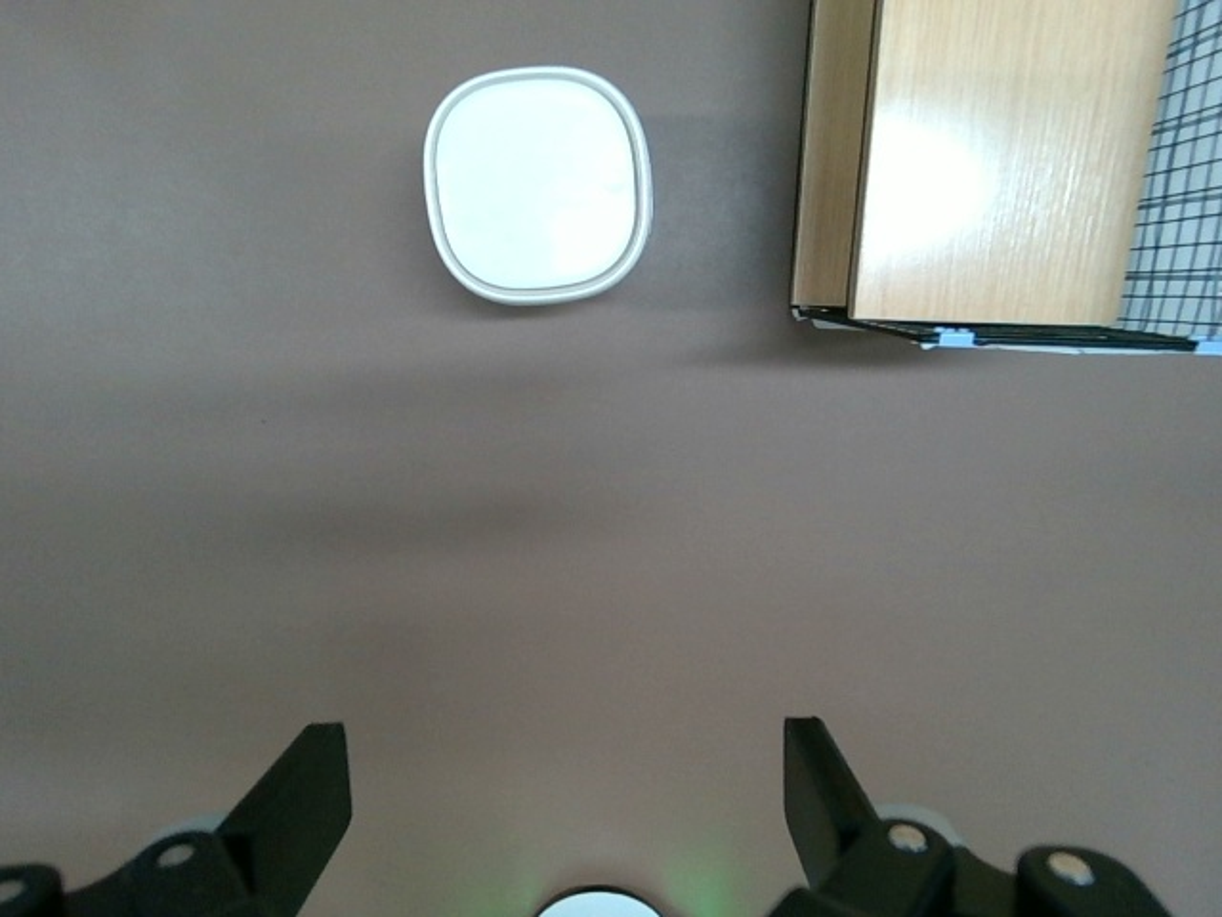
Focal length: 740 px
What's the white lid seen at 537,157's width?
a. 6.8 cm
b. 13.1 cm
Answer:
b
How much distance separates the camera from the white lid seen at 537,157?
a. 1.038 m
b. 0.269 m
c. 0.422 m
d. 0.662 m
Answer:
c
